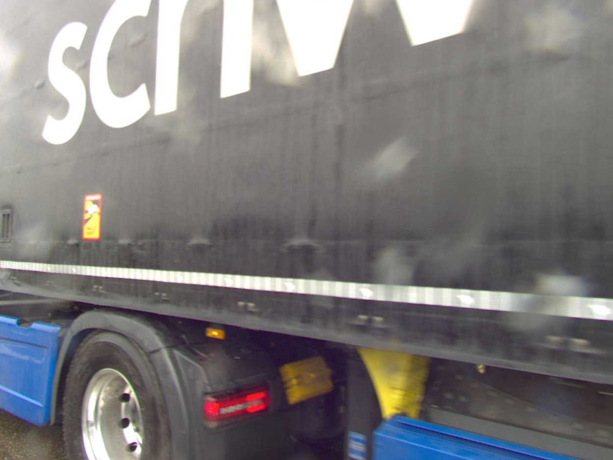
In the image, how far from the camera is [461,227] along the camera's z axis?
58.6 inches

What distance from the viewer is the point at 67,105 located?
2.87 metres

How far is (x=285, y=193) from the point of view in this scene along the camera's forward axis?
6.04 ft

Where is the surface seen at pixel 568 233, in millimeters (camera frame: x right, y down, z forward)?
(665, 9, 1312)

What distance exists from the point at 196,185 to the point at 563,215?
4.81ft

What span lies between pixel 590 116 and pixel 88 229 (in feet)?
7.67

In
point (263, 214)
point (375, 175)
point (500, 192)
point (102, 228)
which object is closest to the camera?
point (500, 192)

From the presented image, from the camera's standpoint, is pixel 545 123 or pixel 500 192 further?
pixel 500 192

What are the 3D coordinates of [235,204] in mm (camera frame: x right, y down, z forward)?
(-295, -102, 1987)

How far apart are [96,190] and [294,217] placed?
1.37m

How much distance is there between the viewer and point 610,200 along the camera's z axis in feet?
4.07

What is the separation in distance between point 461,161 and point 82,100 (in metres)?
2.17

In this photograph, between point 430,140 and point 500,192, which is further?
point 430,140

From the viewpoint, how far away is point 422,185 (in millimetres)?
1565

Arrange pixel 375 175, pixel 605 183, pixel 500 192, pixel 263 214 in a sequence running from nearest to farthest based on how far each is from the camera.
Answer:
pixel 605 183
pixel 500 192
pixel 375 175
pixel 263 214

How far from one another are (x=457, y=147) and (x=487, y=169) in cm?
10

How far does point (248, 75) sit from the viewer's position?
2000mm

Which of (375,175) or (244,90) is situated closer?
(375,175)

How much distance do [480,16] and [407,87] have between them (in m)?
0.27

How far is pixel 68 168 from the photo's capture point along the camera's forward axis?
9.29 ft

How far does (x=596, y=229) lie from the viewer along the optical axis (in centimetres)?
126

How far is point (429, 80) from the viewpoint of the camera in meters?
1.52

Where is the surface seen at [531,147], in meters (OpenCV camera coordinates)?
(0.59, -0.21, 1.36)
